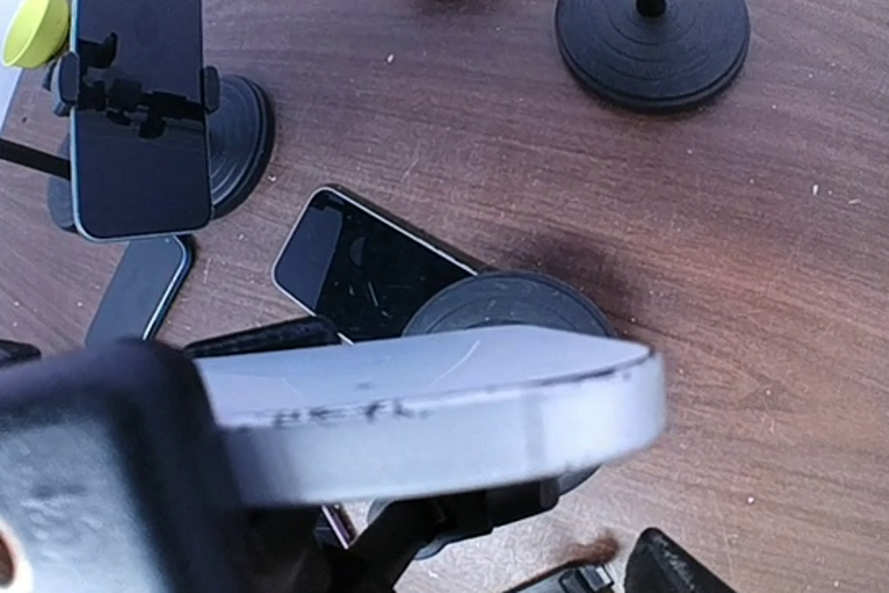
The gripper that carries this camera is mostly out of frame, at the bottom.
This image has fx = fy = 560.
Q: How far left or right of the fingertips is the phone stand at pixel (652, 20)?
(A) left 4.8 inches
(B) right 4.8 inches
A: (B)
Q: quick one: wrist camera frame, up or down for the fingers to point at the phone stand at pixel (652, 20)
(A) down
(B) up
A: (B)
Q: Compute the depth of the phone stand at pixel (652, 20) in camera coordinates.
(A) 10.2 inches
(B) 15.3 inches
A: (A)
